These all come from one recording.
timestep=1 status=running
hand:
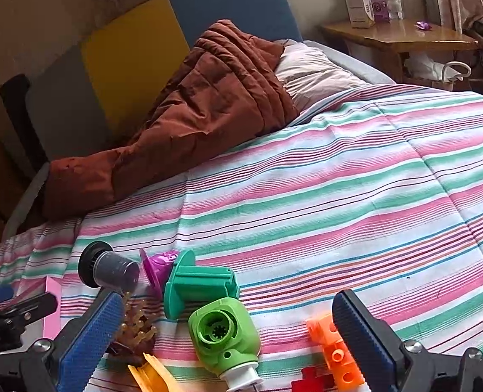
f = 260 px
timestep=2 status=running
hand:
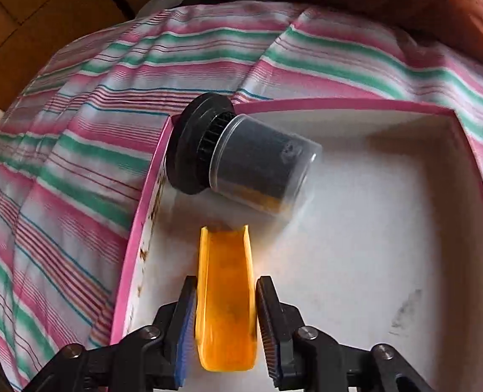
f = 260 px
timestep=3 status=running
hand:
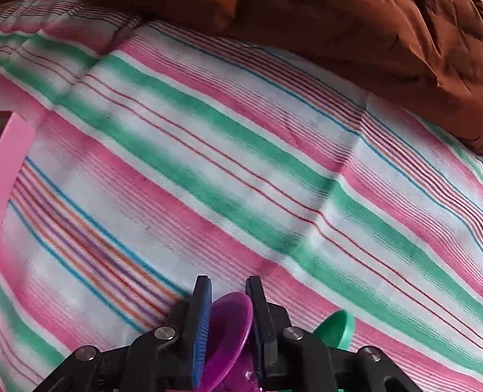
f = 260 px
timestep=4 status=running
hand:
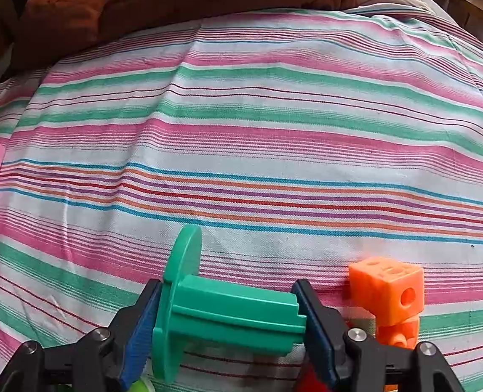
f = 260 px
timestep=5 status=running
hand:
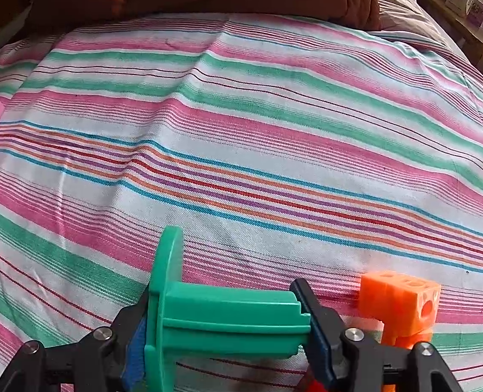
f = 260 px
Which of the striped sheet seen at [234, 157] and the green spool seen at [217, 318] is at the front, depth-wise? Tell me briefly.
The green spool, by the look of it.
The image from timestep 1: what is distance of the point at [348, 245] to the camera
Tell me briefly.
8.8 inches or so.
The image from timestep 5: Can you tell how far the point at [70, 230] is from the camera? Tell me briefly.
Approximately 4.8 inches.
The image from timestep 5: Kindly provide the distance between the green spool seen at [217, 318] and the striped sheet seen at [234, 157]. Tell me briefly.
Around 3.7 inches.
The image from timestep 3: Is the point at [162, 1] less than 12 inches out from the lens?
Yes
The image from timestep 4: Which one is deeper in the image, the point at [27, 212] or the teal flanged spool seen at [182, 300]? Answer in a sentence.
The more distant is the point at [27, 212].
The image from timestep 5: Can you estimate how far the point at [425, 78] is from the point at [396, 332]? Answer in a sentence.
The distance is about 10.5 inches.
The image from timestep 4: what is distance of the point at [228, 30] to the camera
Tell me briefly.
Estimated at 8.9 inches.
